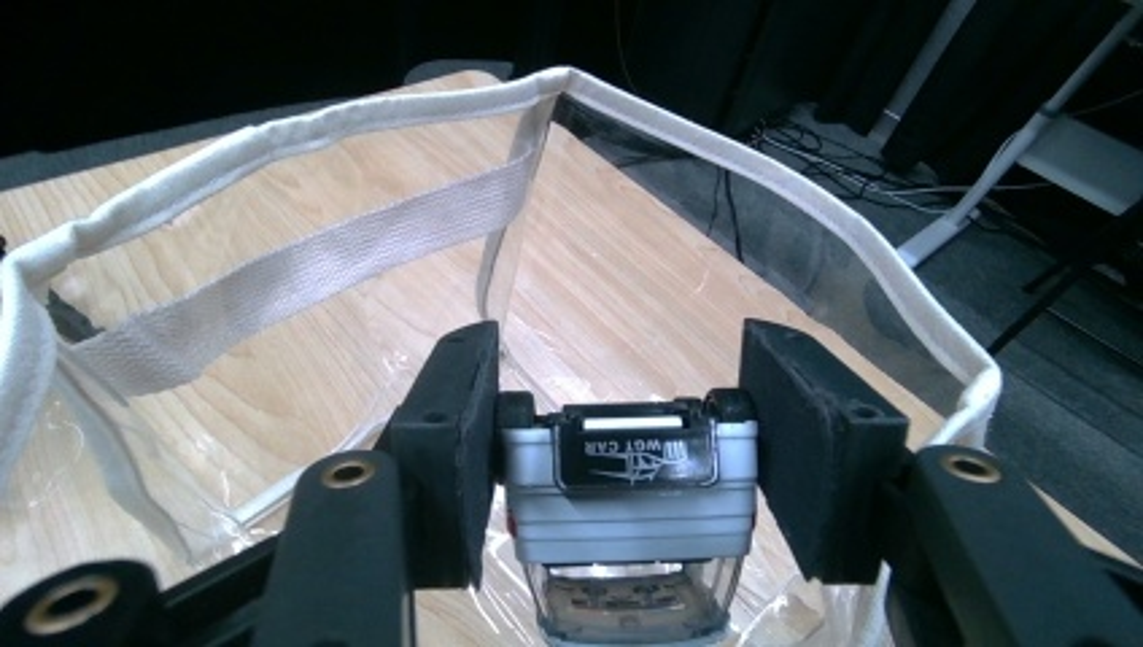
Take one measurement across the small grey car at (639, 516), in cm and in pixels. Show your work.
Real size ≈ 3.8 cm
Endpoints: (507, 520), (755, 514)
Size in the image = √((755 - 507)² + (520 - 514)²) = 248 px
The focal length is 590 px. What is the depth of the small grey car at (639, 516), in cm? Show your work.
Distance from the camera = focal length × real size / size in the image = 590 × 3.8 / 248 = 9.0 cm
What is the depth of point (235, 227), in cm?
41.1
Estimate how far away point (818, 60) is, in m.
1.789
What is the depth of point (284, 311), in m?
0.209
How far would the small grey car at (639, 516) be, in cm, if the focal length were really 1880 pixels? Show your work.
Distance from the camera = focal length × real size / size in the image = 1880 × 3.8 / 248 = 28.8 cm
